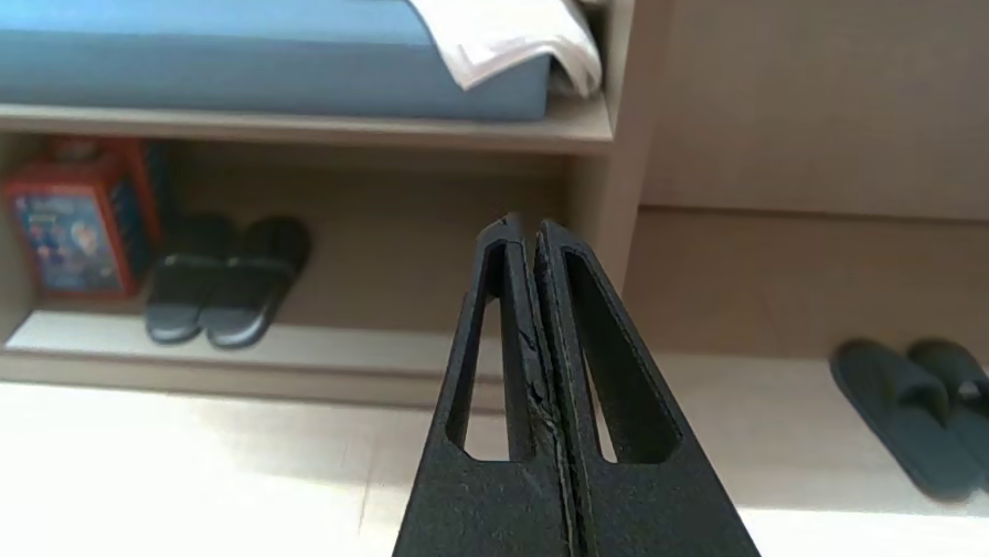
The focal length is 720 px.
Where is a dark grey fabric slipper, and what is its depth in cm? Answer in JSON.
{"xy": [896, 396], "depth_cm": 95.1}
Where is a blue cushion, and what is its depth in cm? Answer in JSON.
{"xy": [264, 29], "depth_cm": 71.4}
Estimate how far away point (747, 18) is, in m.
1.148
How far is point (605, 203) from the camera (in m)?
0.769
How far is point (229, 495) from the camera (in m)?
0.877
